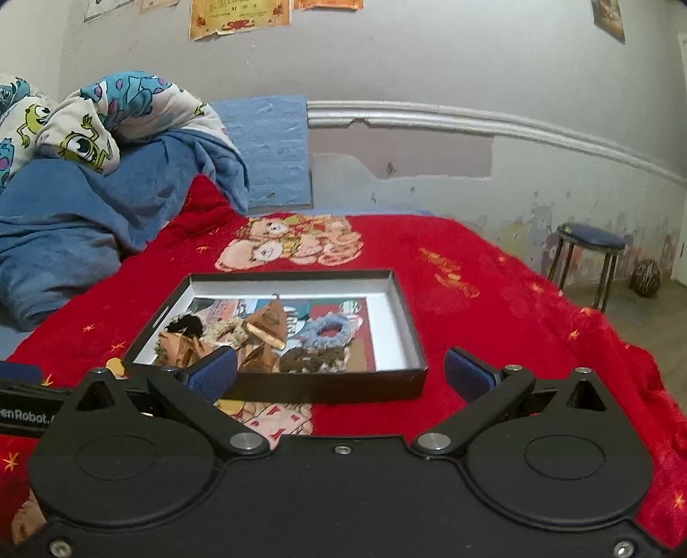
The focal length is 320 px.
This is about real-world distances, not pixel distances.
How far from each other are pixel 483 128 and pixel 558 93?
488 millimetres

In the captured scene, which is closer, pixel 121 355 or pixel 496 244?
pixel 121 355

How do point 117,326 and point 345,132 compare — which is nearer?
point 117,326

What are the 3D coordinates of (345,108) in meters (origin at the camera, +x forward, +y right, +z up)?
(1.027, 0.014, 0.567)

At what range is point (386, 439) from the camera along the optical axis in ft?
0.190

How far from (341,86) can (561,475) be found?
1175mm

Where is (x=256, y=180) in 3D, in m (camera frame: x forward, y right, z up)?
(1.087, -0.303, 0.320)

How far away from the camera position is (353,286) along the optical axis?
47.6 cm

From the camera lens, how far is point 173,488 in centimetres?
3.8

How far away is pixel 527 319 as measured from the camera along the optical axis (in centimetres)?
40.4

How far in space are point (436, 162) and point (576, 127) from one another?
31.34 inches

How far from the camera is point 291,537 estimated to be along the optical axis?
0.108ft

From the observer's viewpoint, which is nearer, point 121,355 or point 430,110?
point 121,355

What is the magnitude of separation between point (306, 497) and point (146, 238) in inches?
31.79

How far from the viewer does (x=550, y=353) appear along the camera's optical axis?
1.076ft

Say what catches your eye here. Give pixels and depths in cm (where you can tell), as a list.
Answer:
- little blue-topped stool (591,240): 87.2 cm
- monster-print quilt (81,120)
- scuffed grey wall (429,64): 98.0 cm

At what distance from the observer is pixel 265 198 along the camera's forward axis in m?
1.115

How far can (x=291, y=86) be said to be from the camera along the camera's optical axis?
0.978 m
